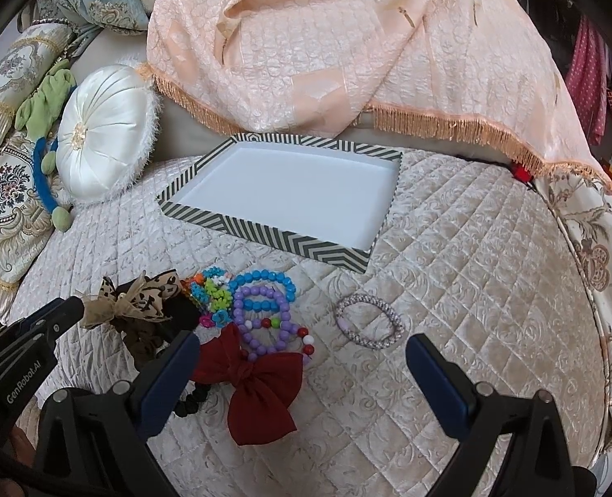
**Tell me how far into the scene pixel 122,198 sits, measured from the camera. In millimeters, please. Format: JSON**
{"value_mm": 445}

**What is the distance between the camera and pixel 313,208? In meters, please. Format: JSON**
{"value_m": 0.330}

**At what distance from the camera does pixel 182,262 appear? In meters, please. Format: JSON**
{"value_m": 0.292}

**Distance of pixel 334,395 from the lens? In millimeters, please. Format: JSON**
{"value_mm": 174}

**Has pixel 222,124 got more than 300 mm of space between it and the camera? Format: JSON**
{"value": true}

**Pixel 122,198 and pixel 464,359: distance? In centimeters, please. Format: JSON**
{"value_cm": 65.0}

